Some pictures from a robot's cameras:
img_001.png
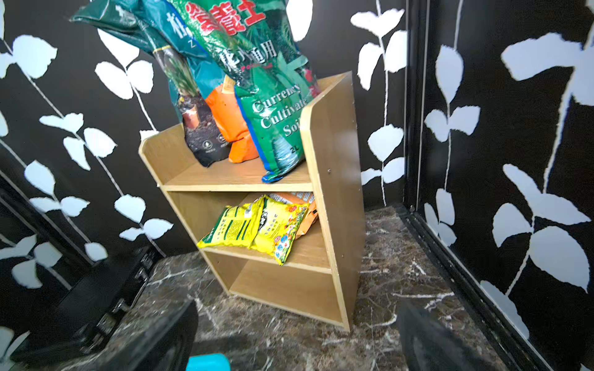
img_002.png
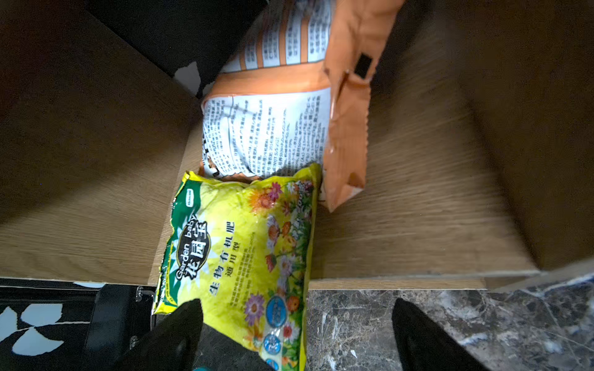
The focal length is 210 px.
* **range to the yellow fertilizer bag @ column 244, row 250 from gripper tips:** 0.044m
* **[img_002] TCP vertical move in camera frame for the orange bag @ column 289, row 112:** up
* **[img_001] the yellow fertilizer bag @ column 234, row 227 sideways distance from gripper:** left by 0.123m
